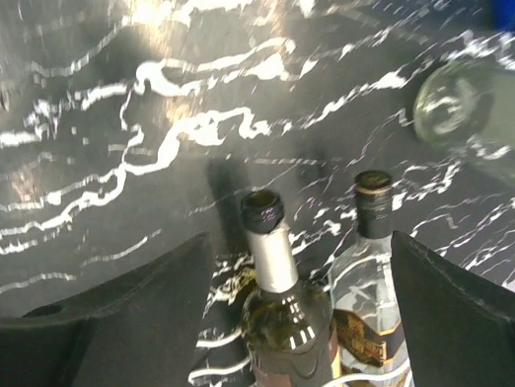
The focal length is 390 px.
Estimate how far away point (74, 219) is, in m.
0.24
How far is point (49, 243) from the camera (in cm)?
23.6
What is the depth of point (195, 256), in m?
0.12
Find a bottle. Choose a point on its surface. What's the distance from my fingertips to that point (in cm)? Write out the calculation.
Where the fingertips would meet: at (301, 239), depth ≈ 14.9 cm
Bottle: at (288, 329), depth ≈ 27.9 cm
Ahead = object depth - fingertip depth = 27.9 - 14.9 = 13.0 cm
Right of the fingertips ≈ -1.1 cm
Down from the fingertips ≈ 8.2 cm
Distance = √(ahead² + right² + down²) = √(13.0² + (-1.1)² + 8.2²) = 15.4 cm
